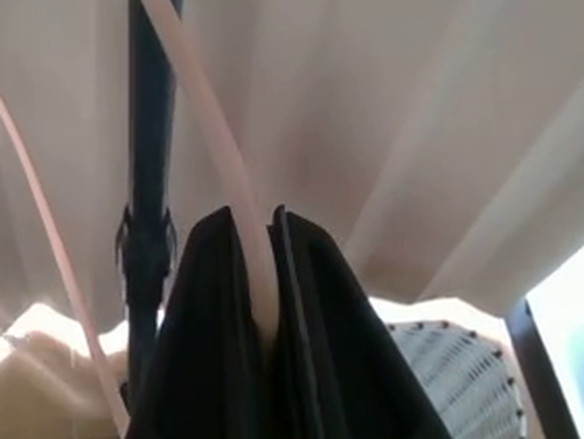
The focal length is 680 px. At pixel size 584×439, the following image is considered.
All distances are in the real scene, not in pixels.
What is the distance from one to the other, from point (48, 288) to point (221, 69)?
463 mm

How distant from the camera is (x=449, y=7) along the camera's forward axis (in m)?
0.743

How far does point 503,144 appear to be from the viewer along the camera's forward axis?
100.0 centimetres

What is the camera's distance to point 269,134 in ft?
2.691

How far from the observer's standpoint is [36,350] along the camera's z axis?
3.374ft

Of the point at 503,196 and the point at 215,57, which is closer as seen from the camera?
the point at 215,57

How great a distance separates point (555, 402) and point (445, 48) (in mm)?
640

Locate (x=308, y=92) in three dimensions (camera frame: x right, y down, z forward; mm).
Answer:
(16, -142, 786)

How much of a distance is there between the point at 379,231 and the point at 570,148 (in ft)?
0.988

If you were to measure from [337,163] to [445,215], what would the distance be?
0.862ft

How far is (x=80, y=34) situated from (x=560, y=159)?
25.35 inches

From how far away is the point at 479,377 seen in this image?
0.776 m

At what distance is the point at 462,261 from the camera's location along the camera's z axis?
1142mm

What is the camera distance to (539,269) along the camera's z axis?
111.3 centimetres

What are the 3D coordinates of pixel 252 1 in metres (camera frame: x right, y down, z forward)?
(-0.038, -0.201, 0.643)

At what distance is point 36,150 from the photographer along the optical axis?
708 mm

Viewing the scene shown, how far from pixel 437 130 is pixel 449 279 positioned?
34.9cm

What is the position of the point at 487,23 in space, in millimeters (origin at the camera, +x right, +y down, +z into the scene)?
(207, -209, 780)

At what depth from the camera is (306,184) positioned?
942 mm
